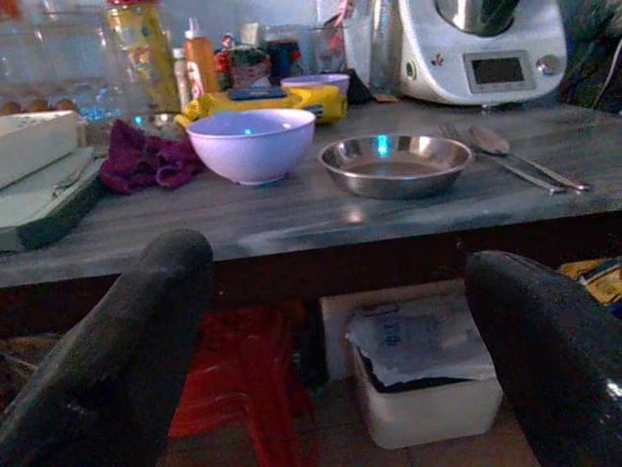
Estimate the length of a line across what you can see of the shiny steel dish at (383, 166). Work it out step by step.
Real size ≈ 12.8 cm
Opposite edges: (325, 166), (465, 166)
Apparent size = 465 − 325 = 140 px
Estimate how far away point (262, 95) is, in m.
0.63
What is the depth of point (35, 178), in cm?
43.6
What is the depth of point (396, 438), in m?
0.90
